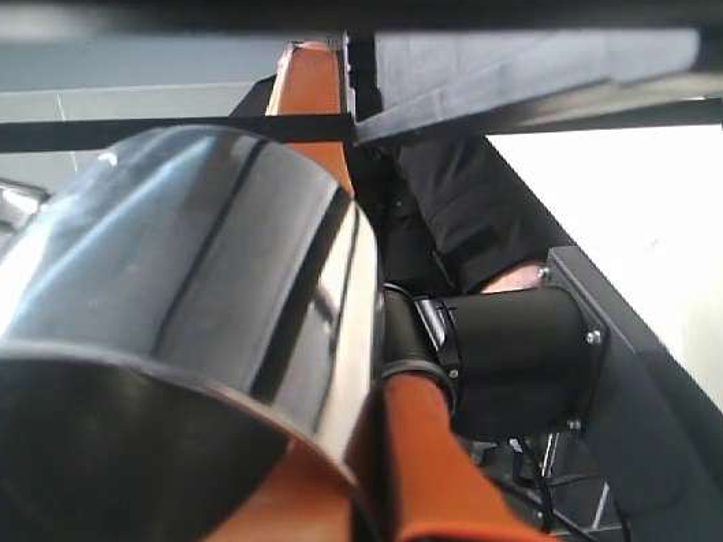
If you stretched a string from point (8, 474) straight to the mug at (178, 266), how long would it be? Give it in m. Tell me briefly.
About 0.065 m, straight-line.

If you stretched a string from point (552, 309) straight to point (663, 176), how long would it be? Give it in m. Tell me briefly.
About 0.111 m, straight-line.

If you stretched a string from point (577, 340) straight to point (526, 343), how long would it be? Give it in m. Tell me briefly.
About 0.032 m, straight-line.

